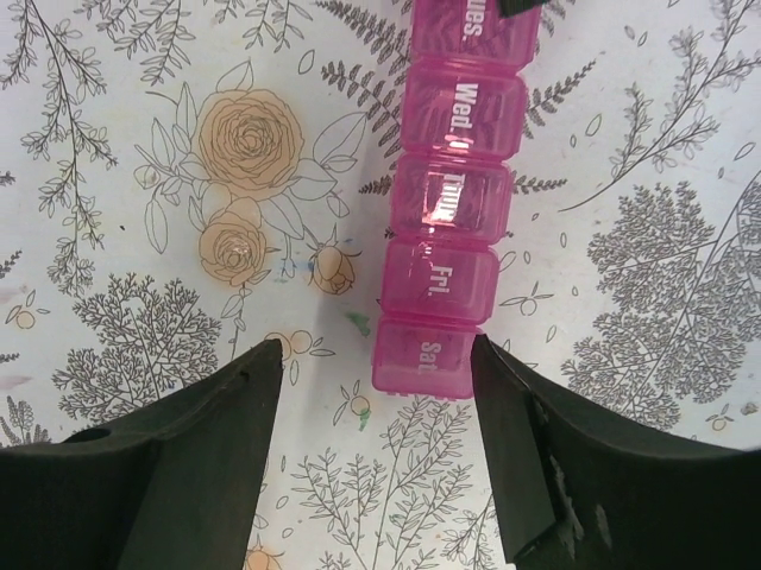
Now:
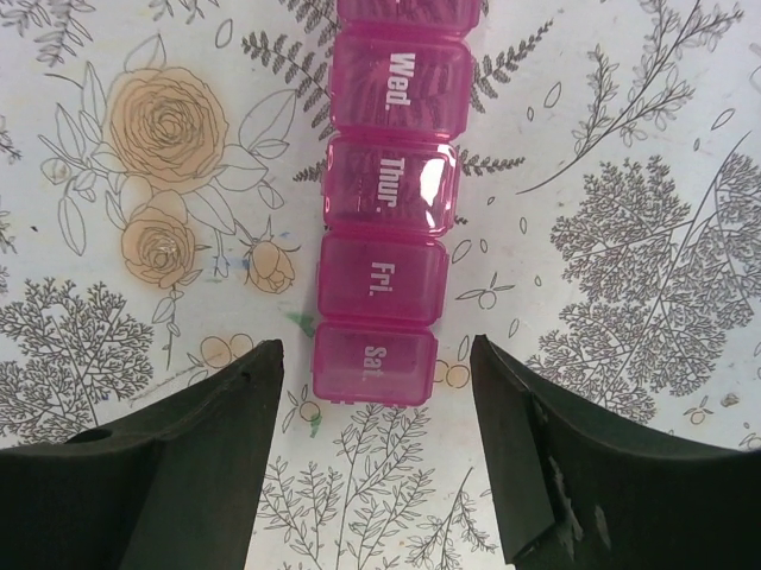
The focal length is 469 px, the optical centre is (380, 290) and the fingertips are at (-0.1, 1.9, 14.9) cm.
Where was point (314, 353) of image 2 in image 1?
[375, 347]
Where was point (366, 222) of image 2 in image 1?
[428, 230]
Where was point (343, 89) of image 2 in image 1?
[411, 113]
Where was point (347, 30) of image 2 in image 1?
[419, 62]
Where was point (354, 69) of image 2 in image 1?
[422, 96]
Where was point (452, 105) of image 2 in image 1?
[505, 130]
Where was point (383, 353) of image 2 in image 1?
[438, 349]
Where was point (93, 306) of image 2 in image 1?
[168, 301]
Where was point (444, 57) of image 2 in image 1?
[498, 88]
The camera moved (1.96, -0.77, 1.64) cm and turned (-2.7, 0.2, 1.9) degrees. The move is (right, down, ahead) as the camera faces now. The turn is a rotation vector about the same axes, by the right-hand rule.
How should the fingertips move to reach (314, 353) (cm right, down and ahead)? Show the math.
Same point in image 1: (375, 347)
Lens distortion: small
With the camera's turn undone = (375, 347) rotated by (2.7, -0.2, -1.9) degrees = (375, 325)
Disparity in x = 375 − 314 = 61 px
Pixels from centre = 375 − 380 = -5 px
Depth = (focal length × move right − pixels from centre × move ahead) / disparity = (469 × 1.96 − (-5) × 1.64) / 61 = (919.24 − (-8.2)) / 61 = 927.44 / 61 = 15.2 cm
Right of the camera = (x − centre x) × depth / focal length = (314 − 380) × 15.2 / 469 = -2.1 cm
Down from the camera = (y − centre y) × depth / focal length = (353 − 290) × 15.2 / 469 = 2.0 cm
Offset = (right, down, depth) − fingertips = (-2.1, 2.0, 15.2) − (-0.1, 1.9, 14.9) = (-2.0, 0.1, 0.3) cm
Would the fingertips close on that exact spot? maybe
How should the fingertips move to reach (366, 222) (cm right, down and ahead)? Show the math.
Same point in image 1: (428, 230)
Lens distortion: small
With the camera's turn undone = (428, 230) rotated by (2.7, -0.2, -1.9) degrees = (424, 206)
Disparity in x = 424 − 366 = 58 px
Pixels from centre = 424 − 380 = 44 px
Depth = (focal length × move right − pixels from centre × move ahead) / disparity = (469 × 1.96 − 44 × 1.64) / 58 = (919.24 − 72.16) / 58 = 847.08 / 58 = 14.6 cm
Right of the camera = (x − centre x) × depth / focal length = (366 − 380) × 14.6 / 469 = -0.4 cm
Down from the camera = (y − centre y) × depth / focal length = (222 − 290) × 14.6 / 469 = -2.1 cm
Offset = (right, down, depth) − fingertips = (-0.4, -2.1, 14.6) − (-0.1, 1.9, 14.9) = (-0.3, -4.0, -0.3) cm
Would the fingertips close on that exact spot? no
